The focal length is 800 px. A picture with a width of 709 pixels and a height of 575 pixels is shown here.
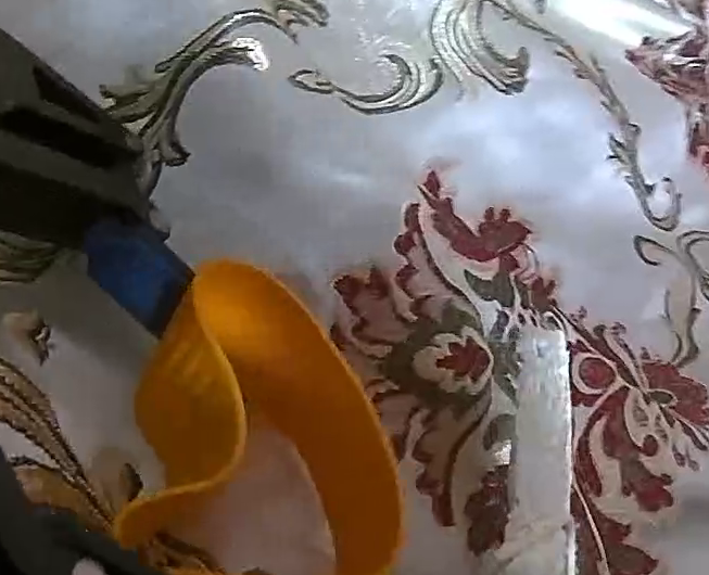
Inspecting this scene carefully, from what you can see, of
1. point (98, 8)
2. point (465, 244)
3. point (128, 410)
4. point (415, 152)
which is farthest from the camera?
point (415, 152)

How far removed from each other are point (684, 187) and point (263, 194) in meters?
0.271

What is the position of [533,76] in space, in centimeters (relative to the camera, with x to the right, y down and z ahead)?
(6.7, -8.6, 31.1)

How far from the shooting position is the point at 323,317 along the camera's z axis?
0.218 meters

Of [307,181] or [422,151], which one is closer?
[307,181]

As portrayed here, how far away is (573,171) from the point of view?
1.070ft

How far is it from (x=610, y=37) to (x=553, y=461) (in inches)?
13.04

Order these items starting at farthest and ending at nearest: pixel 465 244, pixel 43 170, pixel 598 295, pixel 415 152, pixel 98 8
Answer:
pixel 598 295 → pixel 415 152 → pixel 465 244 → pixel 98 8 → pixel 43 170

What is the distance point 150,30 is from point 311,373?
4.26 inches

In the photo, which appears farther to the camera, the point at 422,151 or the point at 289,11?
the point at 422,151

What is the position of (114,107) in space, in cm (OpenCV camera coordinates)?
(-6.6, -5.1, 21.1)

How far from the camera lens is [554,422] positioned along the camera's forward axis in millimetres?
127

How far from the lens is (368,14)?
10.94 inches

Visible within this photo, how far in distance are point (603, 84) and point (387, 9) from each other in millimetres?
118

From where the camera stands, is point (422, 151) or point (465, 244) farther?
point (422, 151)

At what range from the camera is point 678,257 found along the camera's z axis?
14.46 inches

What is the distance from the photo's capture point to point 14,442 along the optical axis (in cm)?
15.9

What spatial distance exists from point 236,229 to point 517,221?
0.402 ft

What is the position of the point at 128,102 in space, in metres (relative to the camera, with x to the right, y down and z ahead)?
(-0.063, -0.052, 0.212)

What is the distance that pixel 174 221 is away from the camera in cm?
21.4

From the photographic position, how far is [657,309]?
33.8cm

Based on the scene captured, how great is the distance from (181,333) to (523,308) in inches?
4.43

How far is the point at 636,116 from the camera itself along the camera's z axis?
367mm
